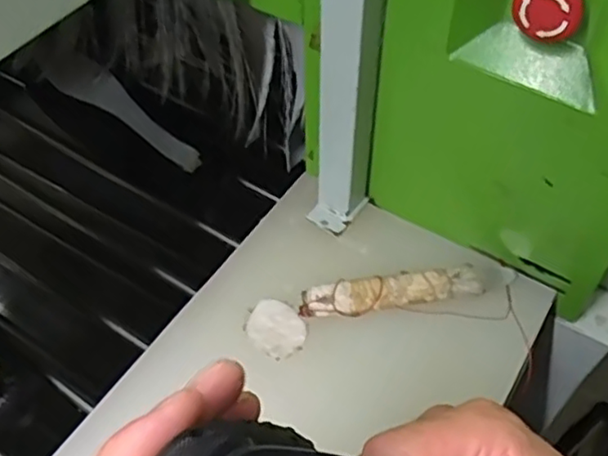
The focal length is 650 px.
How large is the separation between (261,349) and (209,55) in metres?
0.270

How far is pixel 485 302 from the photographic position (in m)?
0.491

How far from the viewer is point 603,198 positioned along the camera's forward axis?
16.64 inches

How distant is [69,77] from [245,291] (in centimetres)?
30.0

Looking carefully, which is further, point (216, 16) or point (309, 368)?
point (216, 16)

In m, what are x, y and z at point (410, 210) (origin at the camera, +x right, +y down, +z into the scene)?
(0.089, -0.015, 0.540)

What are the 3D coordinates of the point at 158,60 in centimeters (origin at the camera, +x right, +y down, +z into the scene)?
(-13.4, -15.4, 59.6)

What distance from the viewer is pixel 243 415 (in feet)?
0.694

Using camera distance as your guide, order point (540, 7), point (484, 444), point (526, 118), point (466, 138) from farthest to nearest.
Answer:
1. point (466, 138)
2. point (526, 118)
3. point (540, 7)
4. point (484, 444)

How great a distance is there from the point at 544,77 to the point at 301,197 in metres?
0.239

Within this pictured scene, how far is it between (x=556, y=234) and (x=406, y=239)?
4.77 inches

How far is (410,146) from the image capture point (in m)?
0.490

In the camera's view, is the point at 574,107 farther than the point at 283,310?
No

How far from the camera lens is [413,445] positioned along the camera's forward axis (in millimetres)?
220

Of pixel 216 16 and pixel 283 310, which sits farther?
pixel 216 16

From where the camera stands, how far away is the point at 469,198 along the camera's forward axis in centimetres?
49.5

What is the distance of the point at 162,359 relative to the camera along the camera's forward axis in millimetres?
455

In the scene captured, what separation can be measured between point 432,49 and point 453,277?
0.581 feet

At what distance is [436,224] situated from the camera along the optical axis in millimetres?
535

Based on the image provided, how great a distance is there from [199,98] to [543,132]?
33.4cm

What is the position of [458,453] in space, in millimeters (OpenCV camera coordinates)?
(54, 78, 225)

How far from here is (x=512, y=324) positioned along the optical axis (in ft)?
1.588

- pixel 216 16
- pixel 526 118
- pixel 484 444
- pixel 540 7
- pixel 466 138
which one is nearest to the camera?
pixel 484 444
